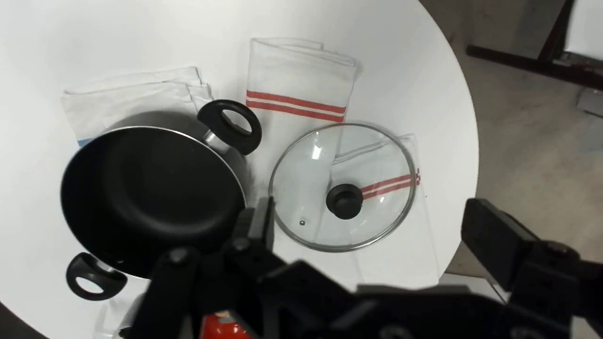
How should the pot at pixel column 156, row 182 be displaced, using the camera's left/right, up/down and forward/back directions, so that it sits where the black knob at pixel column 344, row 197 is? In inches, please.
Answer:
11.9 right; 0.9 down; 0.6 back
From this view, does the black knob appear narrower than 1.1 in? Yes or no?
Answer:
no
